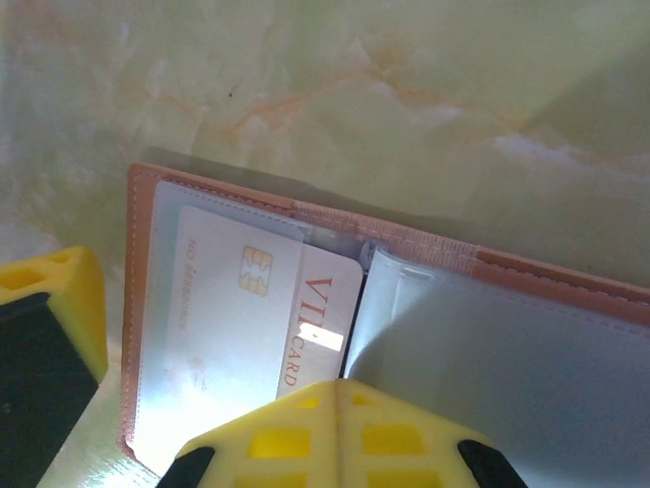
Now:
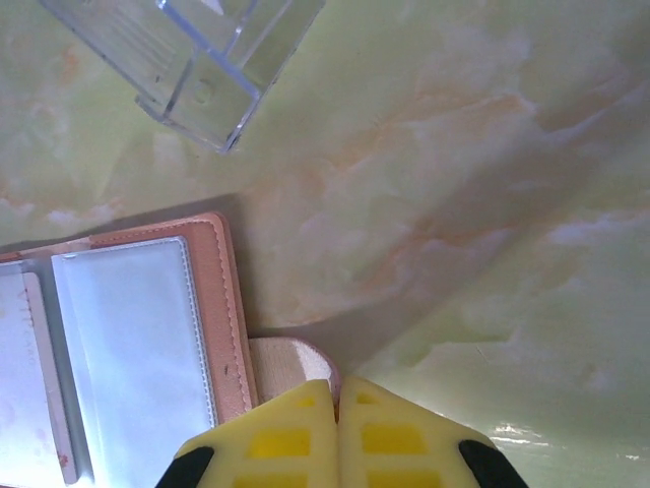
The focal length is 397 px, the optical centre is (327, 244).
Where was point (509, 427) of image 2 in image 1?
out of view
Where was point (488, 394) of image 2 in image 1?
out of view
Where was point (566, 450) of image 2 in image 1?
out of view
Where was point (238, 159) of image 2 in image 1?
out of view
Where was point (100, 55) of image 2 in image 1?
out of view
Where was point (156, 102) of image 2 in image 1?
out of view
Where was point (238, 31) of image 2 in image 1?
out of view
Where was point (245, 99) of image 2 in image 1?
out of view
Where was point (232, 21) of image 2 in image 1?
out of view
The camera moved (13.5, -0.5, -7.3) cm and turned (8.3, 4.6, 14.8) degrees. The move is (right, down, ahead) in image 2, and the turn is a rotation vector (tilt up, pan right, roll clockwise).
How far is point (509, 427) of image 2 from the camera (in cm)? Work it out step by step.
In image 1: out of view, so can't triangulate
Depth ≈ 10.3 cm
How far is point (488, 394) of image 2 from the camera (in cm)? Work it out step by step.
In image 1: out of view, so can't triangulate
Depth ≈ 10.4 cm
